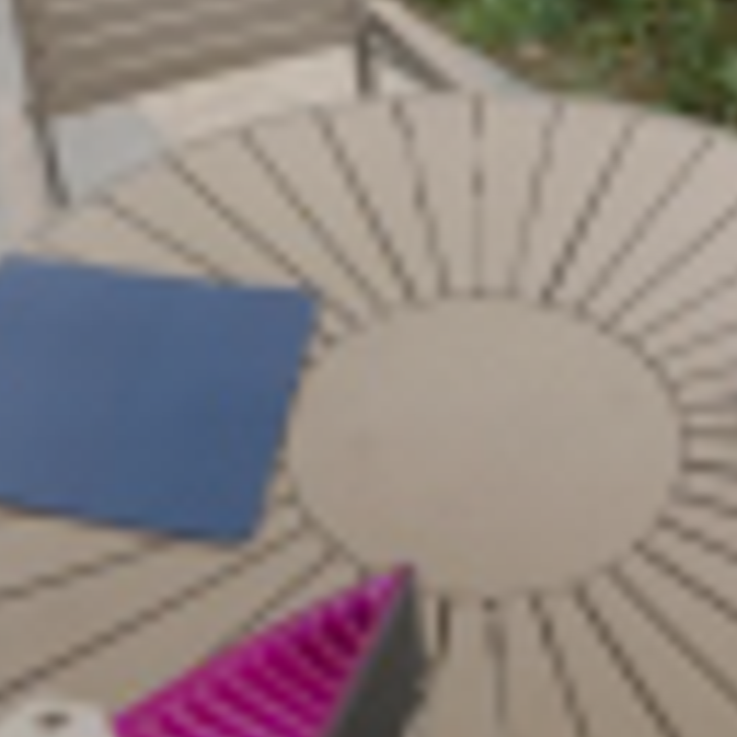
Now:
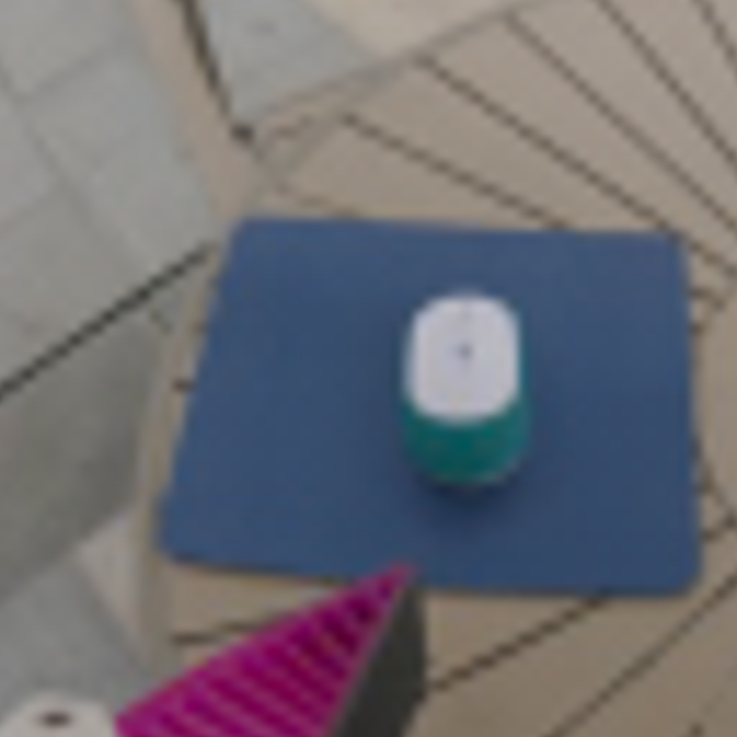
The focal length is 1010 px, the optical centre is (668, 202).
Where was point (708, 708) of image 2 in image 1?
[234, 634]
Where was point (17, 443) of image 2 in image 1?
out of view
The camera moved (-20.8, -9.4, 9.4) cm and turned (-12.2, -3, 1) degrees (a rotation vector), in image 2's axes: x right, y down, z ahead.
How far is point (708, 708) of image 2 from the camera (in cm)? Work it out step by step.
In image 1: (234, 634)
Lens distortion: too large to triangulate
Depth ≈ 39.4 cm
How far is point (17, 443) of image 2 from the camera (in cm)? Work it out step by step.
In image 1: out of view, so can't triangulate
Depth ≈ 117.0 cm
